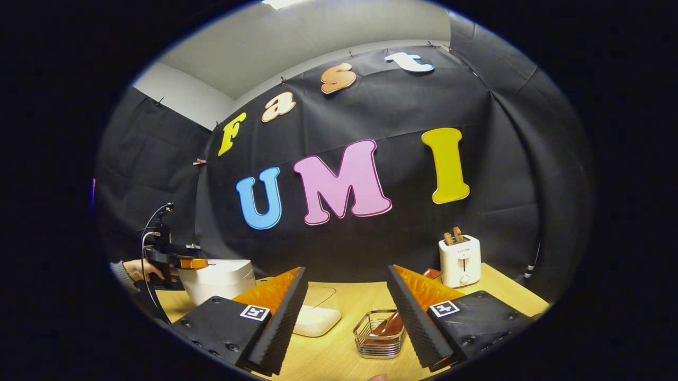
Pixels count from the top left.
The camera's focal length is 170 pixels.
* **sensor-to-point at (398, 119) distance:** 0.591 m.
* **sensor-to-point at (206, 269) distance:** 0.346 m.
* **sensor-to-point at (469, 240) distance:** 0.438 m.
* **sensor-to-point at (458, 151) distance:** 0.507 m.
